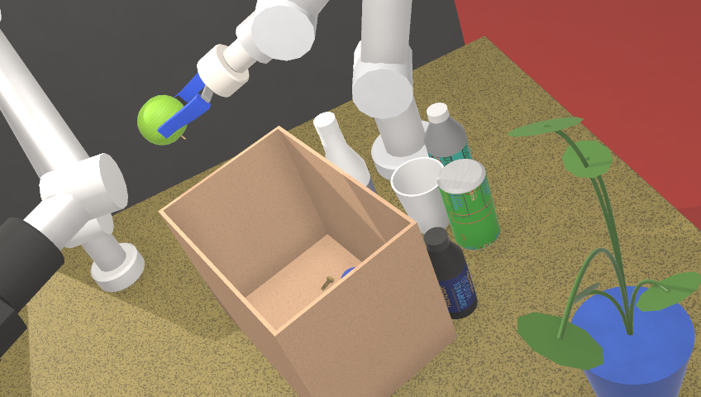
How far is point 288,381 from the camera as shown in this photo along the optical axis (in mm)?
1037

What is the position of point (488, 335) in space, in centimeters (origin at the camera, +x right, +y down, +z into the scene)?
(17.7, 17.5, 100.9)

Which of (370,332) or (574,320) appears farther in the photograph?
(370,332)

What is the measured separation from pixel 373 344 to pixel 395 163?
0.40m

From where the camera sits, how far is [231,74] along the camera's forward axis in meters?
1.17

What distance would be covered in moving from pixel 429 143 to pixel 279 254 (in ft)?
0.91

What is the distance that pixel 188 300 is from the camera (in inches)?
47.94

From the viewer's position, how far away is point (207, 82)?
117.7 centimetres

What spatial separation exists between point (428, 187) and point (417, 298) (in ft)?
0.91

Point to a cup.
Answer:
(417, 183)

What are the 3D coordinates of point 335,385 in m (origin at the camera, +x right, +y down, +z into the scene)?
(-0.018, 0.217, 0.916)

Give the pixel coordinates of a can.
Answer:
(469, 203)

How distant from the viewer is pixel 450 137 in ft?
3.66

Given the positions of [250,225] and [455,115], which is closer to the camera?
[250,225]

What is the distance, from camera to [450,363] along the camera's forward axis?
99.6 centimetres

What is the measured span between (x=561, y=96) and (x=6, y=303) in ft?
6.34

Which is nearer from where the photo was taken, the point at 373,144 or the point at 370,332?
the point at 370,332

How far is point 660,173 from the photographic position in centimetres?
205.3

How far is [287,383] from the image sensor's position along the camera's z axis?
1051mm
